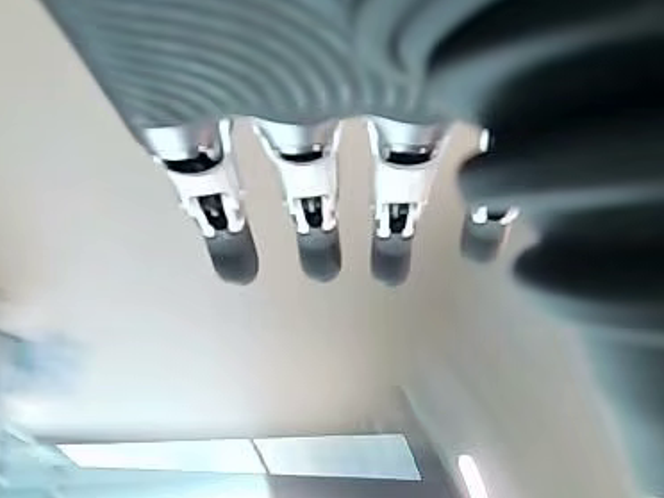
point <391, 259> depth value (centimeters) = 17.1
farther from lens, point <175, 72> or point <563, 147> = point <175, 72>
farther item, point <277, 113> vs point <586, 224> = point <277, 113>
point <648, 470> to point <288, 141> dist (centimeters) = 9.0
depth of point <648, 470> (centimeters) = 7.3
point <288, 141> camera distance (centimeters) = 12.0
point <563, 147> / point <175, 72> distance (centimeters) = 5.6
